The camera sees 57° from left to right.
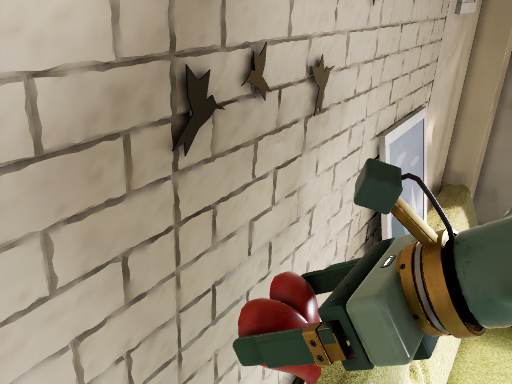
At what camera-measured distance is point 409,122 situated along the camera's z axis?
1.462 m

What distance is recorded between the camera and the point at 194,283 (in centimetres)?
68.6

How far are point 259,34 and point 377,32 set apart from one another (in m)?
0.521

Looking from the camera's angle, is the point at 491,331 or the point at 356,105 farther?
the point at 491,331

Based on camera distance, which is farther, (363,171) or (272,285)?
(272,285)

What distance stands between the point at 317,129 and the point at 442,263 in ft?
2.157

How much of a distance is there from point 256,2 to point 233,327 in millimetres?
533

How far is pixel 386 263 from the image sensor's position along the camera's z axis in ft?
1.065

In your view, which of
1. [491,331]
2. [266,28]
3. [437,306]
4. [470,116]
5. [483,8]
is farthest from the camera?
[470,116]

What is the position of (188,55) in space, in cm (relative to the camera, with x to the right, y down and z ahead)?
(-7.9, -15.9, 54.7)

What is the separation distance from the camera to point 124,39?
463mm

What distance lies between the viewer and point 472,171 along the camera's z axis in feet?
7.883

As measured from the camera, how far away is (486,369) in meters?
1.752

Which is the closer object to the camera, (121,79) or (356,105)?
(121,79)

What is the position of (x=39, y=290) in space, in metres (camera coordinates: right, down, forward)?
(-0.208, 0.095, 0.451)

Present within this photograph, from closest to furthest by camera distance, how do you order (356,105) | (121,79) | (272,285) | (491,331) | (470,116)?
(272,285), (121,79), (356,105), (491,331), (470,116)

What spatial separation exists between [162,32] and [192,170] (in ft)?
0.590

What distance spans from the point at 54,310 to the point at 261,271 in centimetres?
45.4

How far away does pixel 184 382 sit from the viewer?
0.741 metres

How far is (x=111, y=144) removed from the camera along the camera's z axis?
0.481 meters

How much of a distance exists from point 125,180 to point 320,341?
305 mm

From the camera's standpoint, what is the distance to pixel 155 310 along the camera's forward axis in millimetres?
621

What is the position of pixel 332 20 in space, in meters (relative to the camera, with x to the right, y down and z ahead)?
(0.139, -0.311, 0.851)
